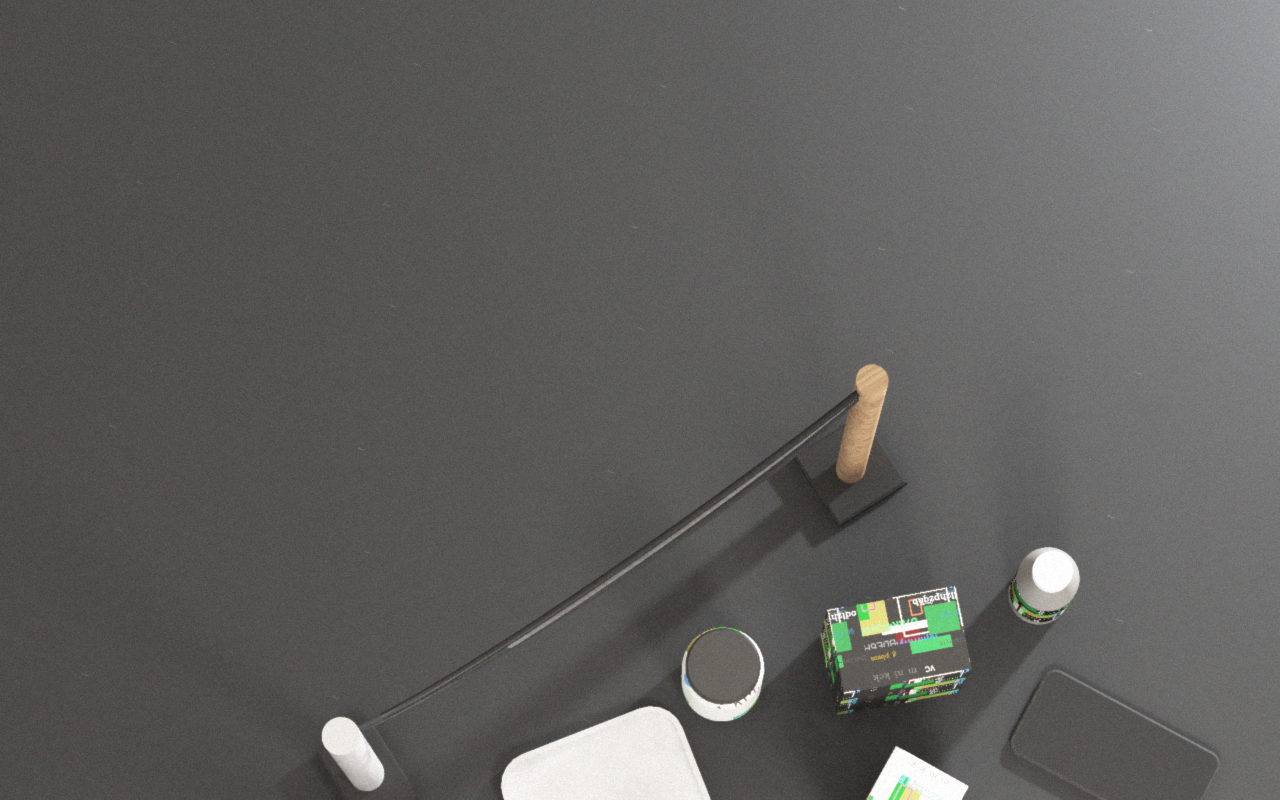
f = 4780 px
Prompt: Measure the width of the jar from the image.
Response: 0.06 m.

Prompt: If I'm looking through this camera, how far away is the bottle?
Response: 3.64 m.

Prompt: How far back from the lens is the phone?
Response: 3.75 m.

